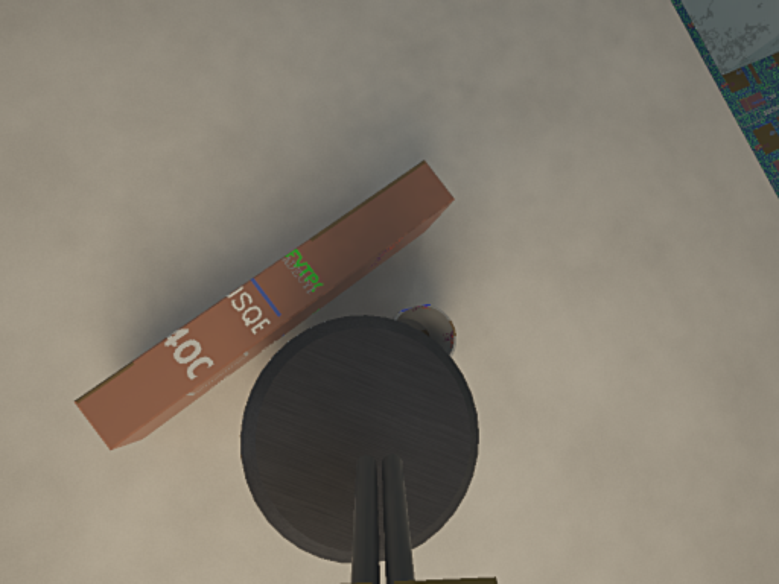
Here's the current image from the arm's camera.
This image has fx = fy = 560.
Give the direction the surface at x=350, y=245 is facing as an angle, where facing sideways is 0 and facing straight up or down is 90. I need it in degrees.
90
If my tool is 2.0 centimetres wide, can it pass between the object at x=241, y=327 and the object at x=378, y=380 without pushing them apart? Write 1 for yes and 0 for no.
0
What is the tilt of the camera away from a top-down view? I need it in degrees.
15
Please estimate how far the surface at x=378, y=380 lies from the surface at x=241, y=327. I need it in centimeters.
8.4
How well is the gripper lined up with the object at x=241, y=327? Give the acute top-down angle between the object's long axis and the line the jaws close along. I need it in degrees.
36
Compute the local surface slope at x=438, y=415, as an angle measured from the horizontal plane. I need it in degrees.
0
